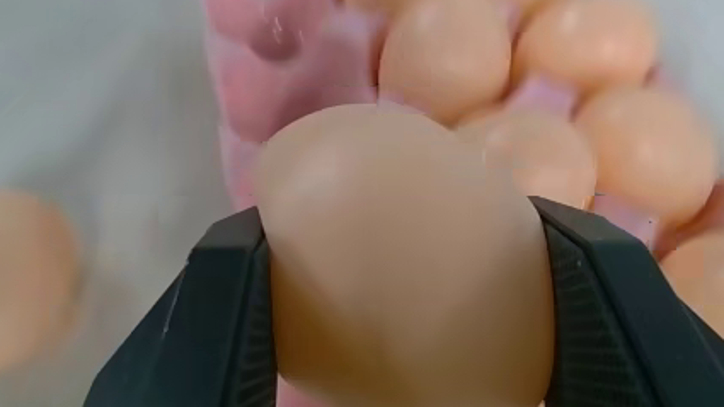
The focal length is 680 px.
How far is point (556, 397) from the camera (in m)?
0.08
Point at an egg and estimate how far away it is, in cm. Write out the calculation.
Position in the image: (413, 271)
Opposite edges: (273, 292), (545, 254)
Size in pixels = √((545 − 273)² + (292 − 254)²) = 275 px
Real size ≈ 3.4 cm
Distance = focal length × real size / size in pixels = 680 × 3.4 / 275 = 8.4 cm
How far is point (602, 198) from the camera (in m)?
0.16
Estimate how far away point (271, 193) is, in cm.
8.5
